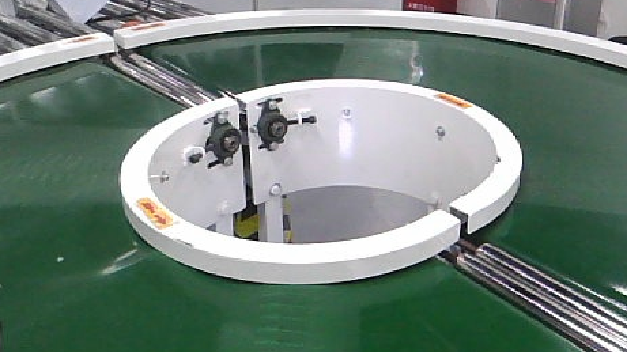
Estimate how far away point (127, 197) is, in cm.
96.5
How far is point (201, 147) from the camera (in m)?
1.20
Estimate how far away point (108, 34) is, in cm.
164.2
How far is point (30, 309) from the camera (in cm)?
80.6
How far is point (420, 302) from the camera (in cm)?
80.3
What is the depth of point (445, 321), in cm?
77.4
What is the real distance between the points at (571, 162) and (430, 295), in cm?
44.7
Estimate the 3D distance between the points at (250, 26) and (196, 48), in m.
0.15
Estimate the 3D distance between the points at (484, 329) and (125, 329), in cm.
41.2
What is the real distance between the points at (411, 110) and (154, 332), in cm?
70.8
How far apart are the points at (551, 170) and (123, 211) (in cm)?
67.8
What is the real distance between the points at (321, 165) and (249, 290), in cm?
60.7
